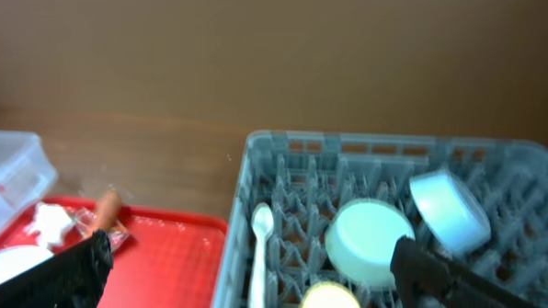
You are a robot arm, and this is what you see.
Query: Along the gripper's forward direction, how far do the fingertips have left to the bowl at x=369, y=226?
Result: 0.239 m.
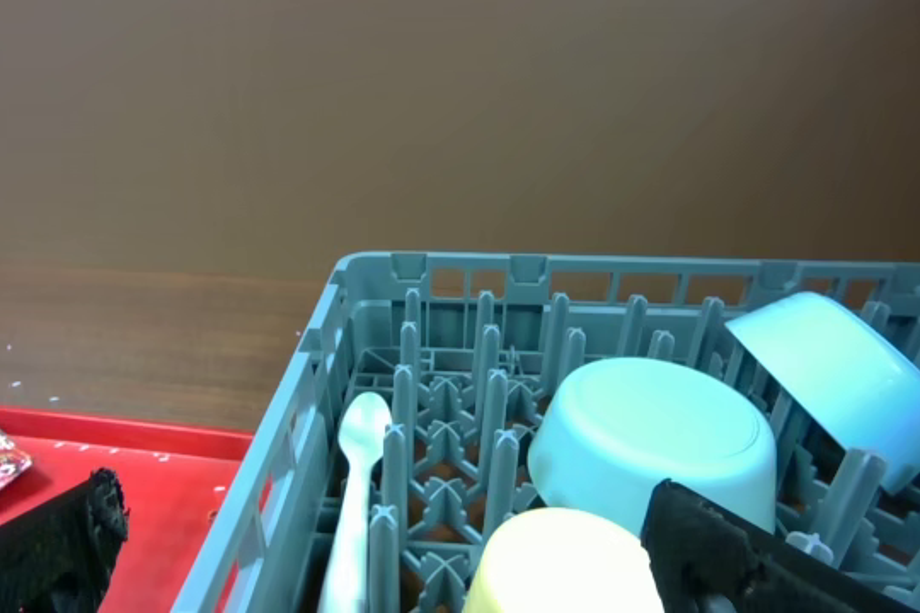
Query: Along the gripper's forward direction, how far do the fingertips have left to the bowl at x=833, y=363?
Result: 0.168 m.
